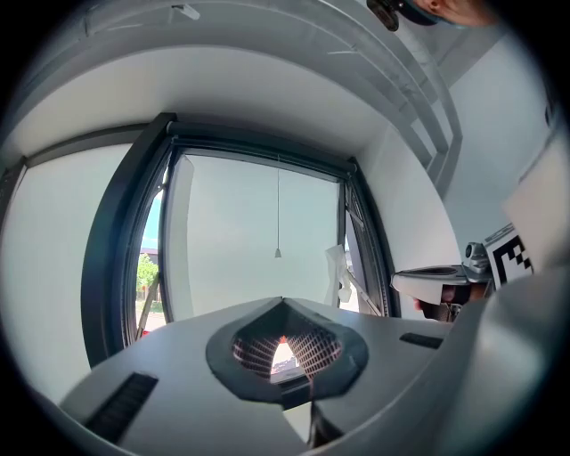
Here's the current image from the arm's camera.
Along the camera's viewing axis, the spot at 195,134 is 353 mm out.
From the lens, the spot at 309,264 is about 622 mm away.
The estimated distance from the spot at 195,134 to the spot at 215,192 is 227 mm.
